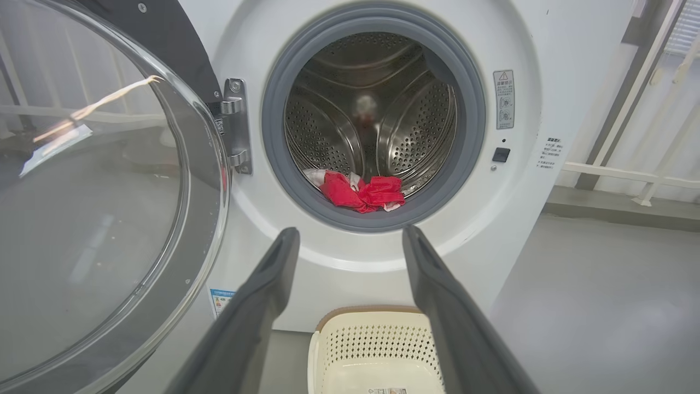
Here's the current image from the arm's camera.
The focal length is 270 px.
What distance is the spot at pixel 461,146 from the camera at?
The spot at pixel 461,146 sits about 16.3 in away.
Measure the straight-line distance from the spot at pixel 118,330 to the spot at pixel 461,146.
Roughly 19.1 in.
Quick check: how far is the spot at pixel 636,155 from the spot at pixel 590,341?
It's about 48.8 in.
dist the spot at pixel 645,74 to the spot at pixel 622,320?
45.6 in or so.
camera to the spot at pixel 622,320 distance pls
Roughly 29.8 in from the viewpoint.
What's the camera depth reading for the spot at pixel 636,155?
52.1 in or so.
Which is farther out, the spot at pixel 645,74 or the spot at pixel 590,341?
The spot at pixel 645,74, it's more distant.
